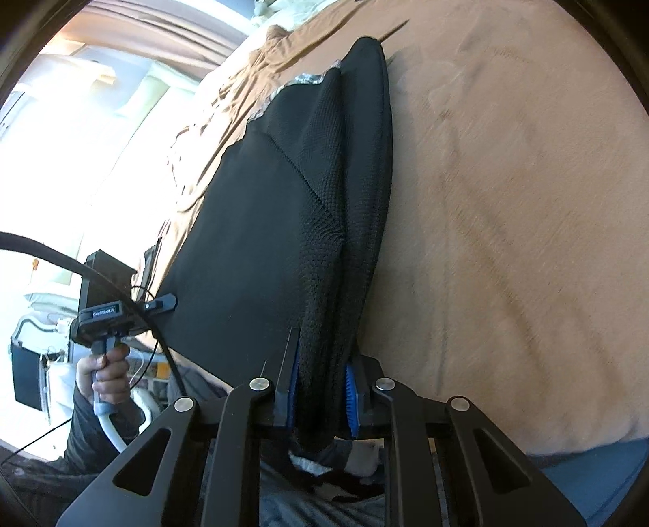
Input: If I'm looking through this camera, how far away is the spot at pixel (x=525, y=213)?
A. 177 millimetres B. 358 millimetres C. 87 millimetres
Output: C
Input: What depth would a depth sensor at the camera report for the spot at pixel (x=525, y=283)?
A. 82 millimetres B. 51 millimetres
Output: A
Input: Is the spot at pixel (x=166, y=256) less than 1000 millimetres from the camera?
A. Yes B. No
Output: A
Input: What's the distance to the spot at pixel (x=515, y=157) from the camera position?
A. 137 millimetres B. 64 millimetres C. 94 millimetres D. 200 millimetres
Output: C
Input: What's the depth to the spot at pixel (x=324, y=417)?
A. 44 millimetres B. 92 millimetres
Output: B
